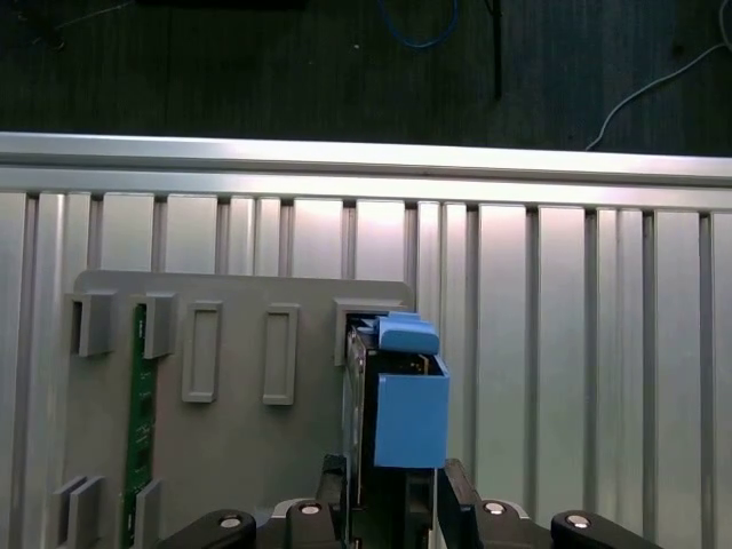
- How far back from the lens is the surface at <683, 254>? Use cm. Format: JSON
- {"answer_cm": 30.0}
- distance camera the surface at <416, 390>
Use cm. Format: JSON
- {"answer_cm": 12.6}
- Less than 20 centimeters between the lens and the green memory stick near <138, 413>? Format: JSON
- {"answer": false}
